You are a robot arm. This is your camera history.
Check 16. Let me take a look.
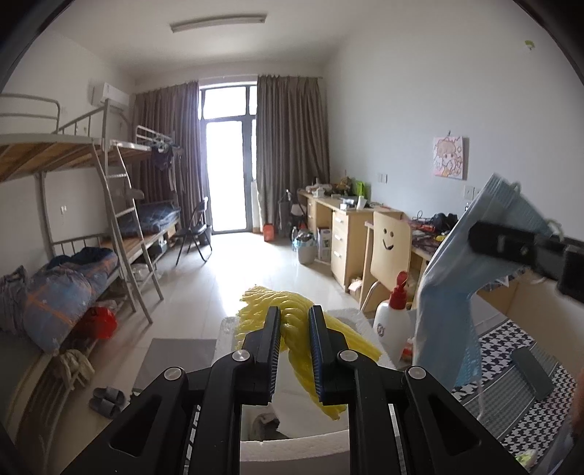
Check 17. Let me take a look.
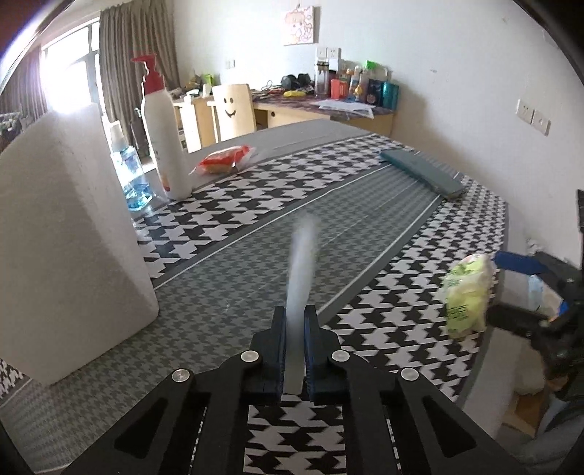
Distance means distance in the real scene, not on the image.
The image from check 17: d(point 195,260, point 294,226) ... 10 cm
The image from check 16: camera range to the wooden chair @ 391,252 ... 115 cm
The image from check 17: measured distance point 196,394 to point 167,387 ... 1 cm
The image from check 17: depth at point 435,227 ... 23 cm
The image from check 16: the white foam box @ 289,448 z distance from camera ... 11 cm
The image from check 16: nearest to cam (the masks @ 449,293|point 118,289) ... the masks @ 449,293
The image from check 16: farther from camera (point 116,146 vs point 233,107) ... point 233,107
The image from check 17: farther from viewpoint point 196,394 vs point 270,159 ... point 270,159
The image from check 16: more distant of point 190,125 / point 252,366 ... point 190,125
